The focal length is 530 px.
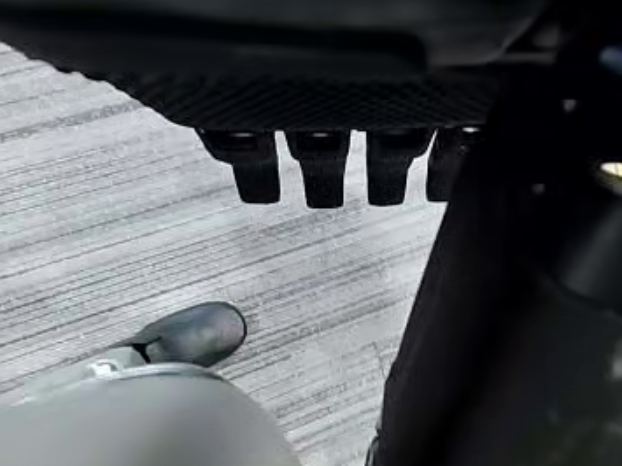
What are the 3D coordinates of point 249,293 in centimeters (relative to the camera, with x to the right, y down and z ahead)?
(-6.8, 6.9, 59.9)

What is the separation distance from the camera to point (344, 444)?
0.595m

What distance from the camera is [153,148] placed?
0.600 metres

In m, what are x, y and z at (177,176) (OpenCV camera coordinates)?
(-0.143, -0.060, 0.601)

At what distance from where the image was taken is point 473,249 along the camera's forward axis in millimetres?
51

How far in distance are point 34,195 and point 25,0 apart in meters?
0.578

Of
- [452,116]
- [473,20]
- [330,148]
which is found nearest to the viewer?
[473,20]

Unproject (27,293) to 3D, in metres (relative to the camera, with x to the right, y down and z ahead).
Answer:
(-0.286, 0.063, 0.563)

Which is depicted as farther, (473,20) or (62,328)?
(62,328)

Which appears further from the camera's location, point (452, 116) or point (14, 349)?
point (14, 349)

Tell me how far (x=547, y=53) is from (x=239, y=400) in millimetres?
82

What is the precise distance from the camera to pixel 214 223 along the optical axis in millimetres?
601

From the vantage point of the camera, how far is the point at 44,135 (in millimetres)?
584

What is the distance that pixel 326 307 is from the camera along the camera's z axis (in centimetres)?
60.6

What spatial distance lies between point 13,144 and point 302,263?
31.5 centimetres

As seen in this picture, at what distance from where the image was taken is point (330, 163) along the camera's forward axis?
0.156m

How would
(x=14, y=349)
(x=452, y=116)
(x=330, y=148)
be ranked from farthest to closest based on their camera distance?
1. (x=14, y=349)
2. (x=330, y=148)
3. (x=452, y=116)

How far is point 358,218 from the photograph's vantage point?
2.034 ft

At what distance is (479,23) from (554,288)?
2.5 cm

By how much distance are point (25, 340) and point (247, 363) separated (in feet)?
0.733

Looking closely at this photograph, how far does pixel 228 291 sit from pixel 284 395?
13.3 centimetres

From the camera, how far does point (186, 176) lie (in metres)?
0.603
